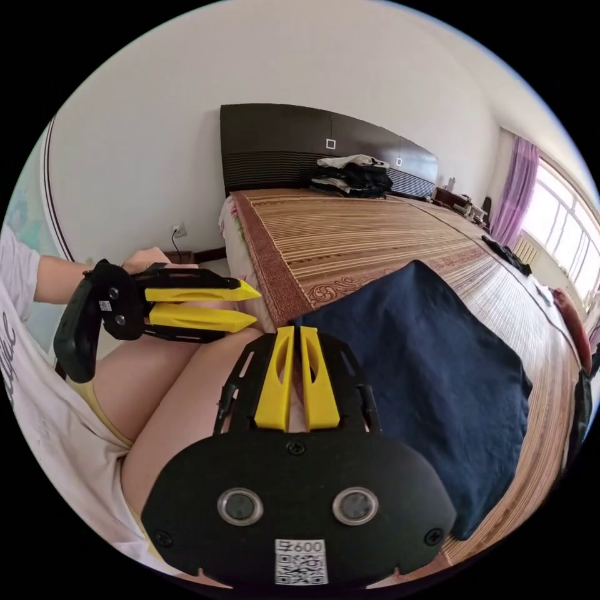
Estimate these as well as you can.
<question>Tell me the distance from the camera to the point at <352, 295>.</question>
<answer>27.9 cm</answer>
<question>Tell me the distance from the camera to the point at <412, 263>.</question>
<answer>36.0 cm</answer>
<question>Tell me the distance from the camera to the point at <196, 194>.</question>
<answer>97.9 cm</answer>
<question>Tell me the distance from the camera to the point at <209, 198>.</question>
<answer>103.1 cm</answer>
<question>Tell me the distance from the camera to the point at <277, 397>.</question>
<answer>6.8 cm</answer>
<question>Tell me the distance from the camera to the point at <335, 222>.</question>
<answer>54.1 cm</answer>
